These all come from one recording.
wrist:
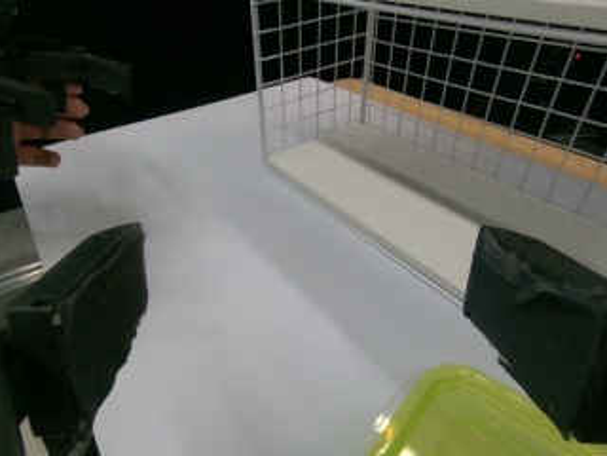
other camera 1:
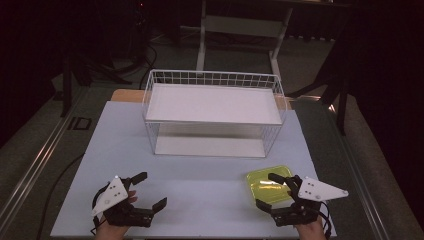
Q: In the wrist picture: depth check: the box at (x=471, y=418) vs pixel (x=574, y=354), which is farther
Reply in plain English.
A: The box at (x=471, y=418), it's more distant.
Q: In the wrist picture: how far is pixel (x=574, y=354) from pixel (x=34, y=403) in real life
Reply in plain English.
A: ~8.4cm
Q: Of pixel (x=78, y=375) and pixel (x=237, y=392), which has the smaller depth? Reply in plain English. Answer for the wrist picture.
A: Pixel (x=78, y=375), I think.
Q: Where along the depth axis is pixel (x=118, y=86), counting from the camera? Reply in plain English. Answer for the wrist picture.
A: Maybe 33.0cm.
